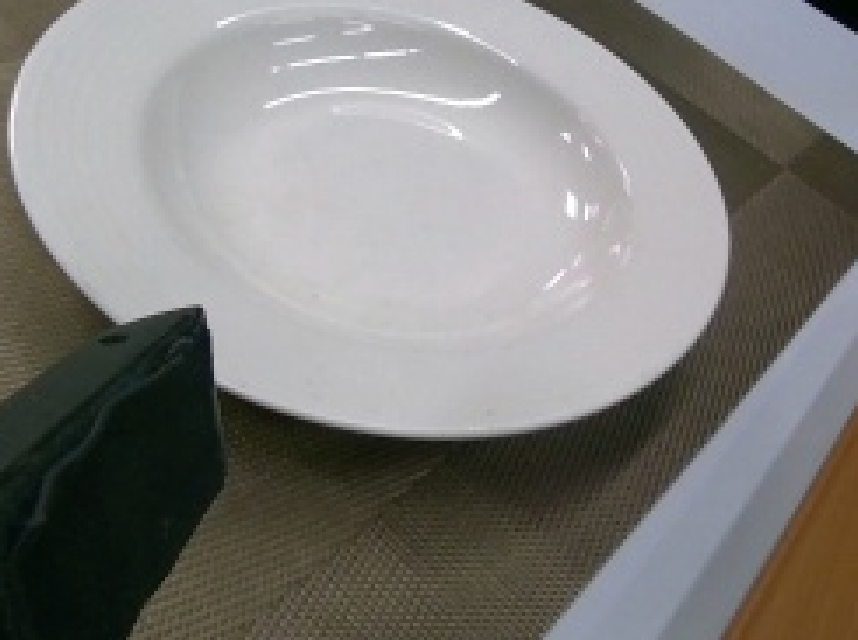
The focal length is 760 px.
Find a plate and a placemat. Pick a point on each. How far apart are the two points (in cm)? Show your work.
Plate: pixel (337, 152), depth ≈ 26.5 cm
Placemat: pixel (390, 557), depth ≈ 18.8 cm
Gap in the image plane ≈ 12.1 cm
Depth gap = 26.5 - 18.8 = 7.7 cm
Total distance = √(gap in the image plane² + depth gap²) = √(12.1² + 7.7²) = 14.3 cm
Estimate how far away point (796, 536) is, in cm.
21.9
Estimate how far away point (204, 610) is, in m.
0.168
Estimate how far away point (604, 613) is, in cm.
19.5
